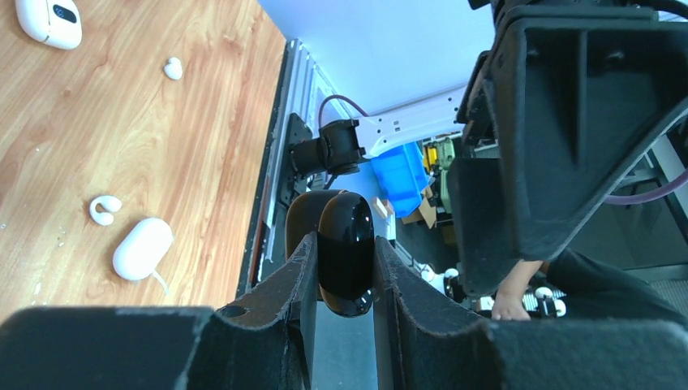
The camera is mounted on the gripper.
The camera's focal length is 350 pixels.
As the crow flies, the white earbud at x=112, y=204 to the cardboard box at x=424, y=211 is 369.3 cm.
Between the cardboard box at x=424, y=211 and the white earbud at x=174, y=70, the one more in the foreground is the white earbud.
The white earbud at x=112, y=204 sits 33.0 cm from the camera.
